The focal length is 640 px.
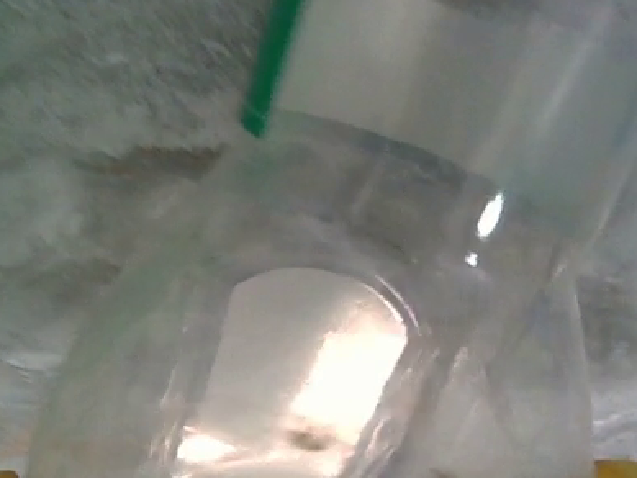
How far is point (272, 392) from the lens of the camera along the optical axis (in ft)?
0.333

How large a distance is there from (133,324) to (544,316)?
0.069 meters

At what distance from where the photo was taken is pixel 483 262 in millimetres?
103

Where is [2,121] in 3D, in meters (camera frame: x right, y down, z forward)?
(-0.049, -0.018, 0.098)

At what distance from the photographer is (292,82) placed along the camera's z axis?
3.76 inches

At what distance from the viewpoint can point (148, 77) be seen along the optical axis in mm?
95

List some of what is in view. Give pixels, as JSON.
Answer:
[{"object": "clear bottle", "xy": [313, 356]}]

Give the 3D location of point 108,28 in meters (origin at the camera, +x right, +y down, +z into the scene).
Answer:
(-0.031, -0.031, 0.093)

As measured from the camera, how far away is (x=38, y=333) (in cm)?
11.0

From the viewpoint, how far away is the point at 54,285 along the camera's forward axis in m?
0.107

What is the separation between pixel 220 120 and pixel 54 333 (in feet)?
0.159

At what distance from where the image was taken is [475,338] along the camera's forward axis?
104mm

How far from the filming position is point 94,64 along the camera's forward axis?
3.73 inches

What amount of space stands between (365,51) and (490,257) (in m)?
0.038
